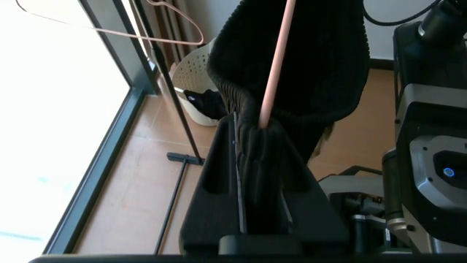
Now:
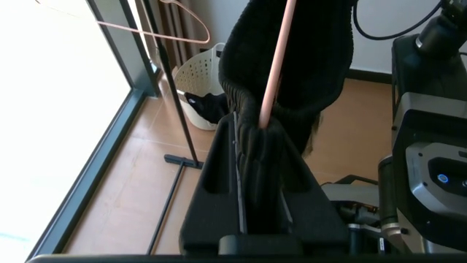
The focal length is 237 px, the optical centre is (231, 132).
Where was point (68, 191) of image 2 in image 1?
[74, 193]
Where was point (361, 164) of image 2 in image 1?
[365, 153]
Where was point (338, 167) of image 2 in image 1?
[341, 158]
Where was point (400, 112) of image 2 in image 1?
[403, 105]
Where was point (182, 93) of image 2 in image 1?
[181, 90]
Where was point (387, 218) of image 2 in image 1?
[392, 213]
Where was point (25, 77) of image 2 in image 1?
[23, 83]
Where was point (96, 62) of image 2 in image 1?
[93, 63]
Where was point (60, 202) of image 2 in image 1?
[66, 205]
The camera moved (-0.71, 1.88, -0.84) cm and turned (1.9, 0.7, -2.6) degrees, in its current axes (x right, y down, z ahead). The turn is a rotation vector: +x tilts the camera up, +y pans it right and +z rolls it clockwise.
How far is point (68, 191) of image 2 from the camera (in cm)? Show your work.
Same point in image 1: (74, 193)
Lens distortion: small
Without the rotation = (74, 193) rotated by (-1.9, -0.7, 2.6) degrees = (66, 195)
Disparity in y = 195 - 191 = 4 px, too small to triangulate
Estimated depth ≈ 127.2 cm
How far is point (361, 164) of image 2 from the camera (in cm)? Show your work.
Same point in image 1: (365, 153)
Lens distortion: small
Without the rotation = (365, 153) rotated by (-1.9, -0.7, 2.6) degrees = (360, 167)
Disparity in y = 167 - 164 = 3 px, too small to triangulate
Estimated depth ≈ 137.0 cm
